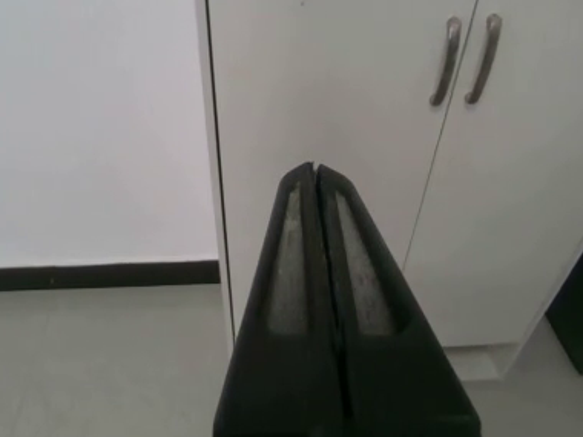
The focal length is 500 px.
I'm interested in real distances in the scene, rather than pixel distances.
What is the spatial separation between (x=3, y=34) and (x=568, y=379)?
1288mm

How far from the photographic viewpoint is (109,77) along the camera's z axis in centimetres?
84.1

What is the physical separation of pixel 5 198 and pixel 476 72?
912 millimetres

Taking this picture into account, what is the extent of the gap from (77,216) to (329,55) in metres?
0.740

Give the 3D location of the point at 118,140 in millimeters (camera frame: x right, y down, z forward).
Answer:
(-329, -148, 928)

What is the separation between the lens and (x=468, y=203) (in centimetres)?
70.8

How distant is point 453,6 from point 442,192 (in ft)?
0.849

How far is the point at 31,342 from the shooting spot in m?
1.087

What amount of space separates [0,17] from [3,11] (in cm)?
1.3

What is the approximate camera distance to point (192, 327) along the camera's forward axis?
113.4 cm

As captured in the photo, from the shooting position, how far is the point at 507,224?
29.39 inches

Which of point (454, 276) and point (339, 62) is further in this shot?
point (454, 276)

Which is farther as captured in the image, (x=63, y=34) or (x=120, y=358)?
(x=120, y=358)

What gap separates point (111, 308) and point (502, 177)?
2.915 feet

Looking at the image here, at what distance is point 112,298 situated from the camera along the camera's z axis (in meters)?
1.170

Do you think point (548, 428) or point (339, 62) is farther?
point (548, 428)

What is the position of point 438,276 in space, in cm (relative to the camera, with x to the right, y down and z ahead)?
(23.6, 9.4, 82.2)

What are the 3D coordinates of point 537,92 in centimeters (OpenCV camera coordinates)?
(28.9, -14.9, 59.1)

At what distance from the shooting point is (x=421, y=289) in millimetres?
842

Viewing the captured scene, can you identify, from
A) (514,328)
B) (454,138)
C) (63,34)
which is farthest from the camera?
(514,328)

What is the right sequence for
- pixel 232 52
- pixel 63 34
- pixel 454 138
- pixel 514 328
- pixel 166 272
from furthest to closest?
1. pixel 166 272
2. pixel 514 328
3. pixel 63 34
4. pixel 454 138
5. pixel 232 52

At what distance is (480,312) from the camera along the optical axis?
90.4 cm

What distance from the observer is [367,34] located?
51.7 cm
